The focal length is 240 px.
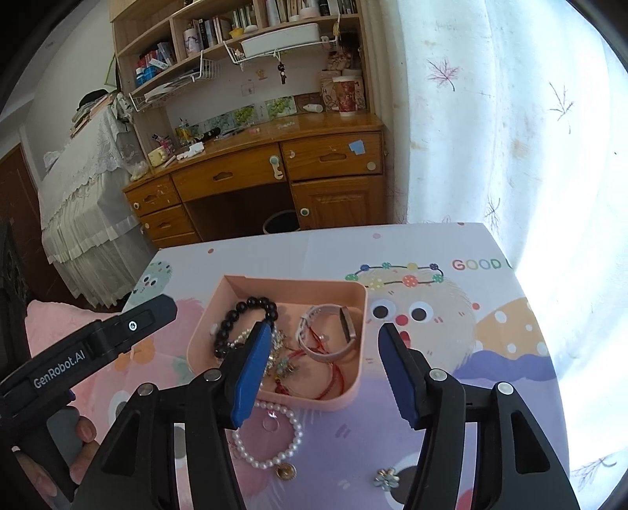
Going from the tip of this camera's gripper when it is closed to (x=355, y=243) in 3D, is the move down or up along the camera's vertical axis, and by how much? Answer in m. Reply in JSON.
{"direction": "up", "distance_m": 0.076}

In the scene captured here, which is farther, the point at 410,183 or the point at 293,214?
the point at 293,214

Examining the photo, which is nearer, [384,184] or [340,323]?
[340,323]

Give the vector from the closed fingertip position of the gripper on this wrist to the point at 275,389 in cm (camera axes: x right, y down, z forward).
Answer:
(-5.1, 8.2, 8.7)

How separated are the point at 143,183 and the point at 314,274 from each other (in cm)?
99.0

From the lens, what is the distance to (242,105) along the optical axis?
40.11 inches

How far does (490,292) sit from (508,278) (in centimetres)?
4.5

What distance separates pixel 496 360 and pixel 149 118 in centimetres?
161.6

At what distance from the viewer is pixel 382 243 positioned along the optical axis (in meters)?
0.351

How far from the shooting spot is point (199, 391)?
6.4 cm

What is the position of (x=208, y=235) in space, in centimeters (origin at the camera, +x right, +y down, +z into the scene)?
(-56.8, -16.7, 106.8)

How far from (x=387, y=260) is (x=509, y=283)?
0.597 feet

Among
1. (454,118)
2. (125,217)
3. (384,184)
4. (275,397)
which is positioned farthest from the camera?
(125,217)

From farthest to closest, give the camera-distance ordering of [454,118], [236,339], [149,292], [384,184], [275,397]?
1. [384,184]
2. [149,292]
3. [454,118]
4. [236,339]
5. [275,397]

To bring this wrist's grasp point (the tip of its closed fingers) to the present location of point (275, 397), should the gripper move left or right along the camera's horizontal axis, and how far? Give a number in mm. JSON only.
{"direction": "left", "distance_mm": 44}

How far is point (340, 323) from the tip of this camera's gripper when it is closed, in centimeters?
13.9

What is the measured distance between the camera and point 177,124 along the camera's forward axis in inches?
41.01

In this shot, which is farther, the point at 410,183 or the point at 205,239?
the point at 205,239

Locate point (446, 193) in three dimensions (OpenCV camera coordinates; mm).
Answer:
(246, -157, 432)

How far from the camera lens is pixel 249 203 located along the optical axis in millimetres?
1227

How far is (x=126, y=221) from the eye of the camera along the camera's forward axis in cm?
92.7

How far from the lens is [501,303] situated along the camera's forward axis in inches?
9.61

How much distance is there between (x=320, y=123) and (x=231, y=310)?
0.749 meters

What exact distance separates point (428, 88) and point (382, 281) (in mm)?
348

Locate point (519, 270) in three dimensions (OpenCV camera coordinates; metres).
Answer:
(0.274, 0.000, 0.260)

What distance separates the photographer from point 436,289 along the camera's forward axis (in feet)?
0.913

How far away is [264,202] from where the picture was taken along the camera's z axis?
1.207 m
